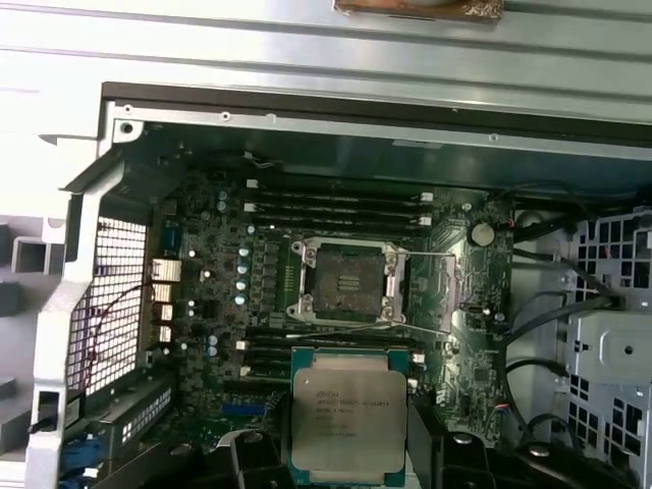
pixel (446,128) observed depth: 8.1 inches
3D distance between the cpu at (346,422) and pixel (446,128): 5.8 inches
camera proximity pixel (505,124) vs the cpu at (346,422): the cpu at (346,422)
